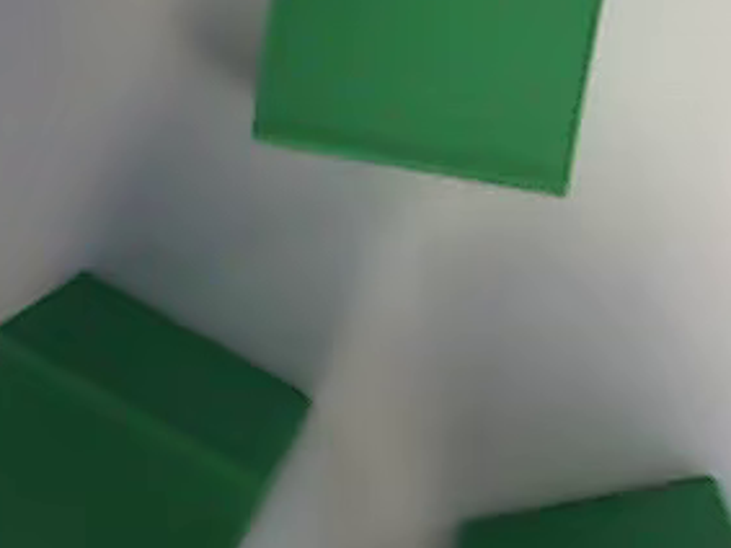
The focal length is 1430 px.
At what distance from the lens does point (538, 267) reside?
11.8 cm

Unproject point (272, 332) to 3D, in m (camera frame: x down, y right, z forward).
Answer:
(0.005, -0.008, 0.120)

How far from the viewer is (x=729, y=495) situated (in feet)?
0.39

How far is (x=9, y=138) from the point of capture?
0.395 feet

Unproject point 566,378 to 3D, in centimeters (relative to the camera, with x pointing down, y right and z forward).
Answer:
(0.9, 1.7, 11.8)

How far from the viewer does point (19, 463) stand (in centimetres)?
10.0

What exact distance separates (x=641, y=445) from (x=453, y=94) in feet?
0.14

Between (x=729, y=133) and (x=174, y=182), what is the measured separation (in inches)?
1.85

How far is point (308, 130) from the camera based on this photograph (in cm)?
9.2

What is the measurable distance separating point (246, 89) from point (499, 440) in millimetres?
37

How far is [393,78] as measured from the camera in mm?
90

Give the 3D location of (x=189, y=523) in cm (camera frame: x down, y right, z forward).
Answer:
(1.8, -1.3, 10.2)

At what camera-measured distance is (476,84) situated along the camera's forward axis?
3.53 inches

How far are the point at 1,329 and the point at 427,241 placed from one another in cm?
3.7

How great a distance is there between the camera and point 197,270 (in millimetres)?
120

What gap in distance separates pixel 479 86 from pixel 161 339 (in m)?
0.04

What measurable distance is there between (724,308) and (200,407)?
4.5cm

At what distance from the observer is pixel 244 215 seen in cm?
11.9
